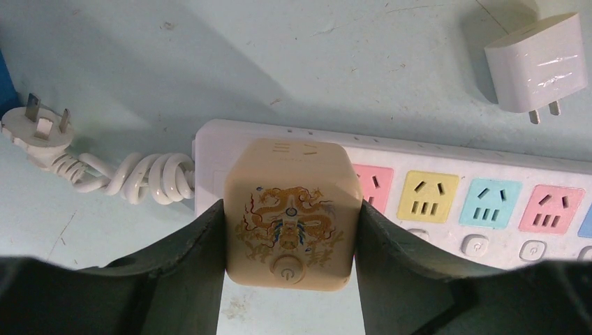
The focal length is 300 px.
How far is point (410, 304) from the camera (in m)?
0.07
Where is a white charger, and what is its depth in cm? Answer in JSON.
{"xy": [535, 58], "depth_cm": 16.5}
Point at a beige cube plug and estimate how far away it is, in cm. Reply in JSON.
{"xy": [292, 190], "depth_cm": 11.7}
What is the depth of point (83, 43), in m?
0.18
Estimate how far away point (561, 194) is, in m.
0.19
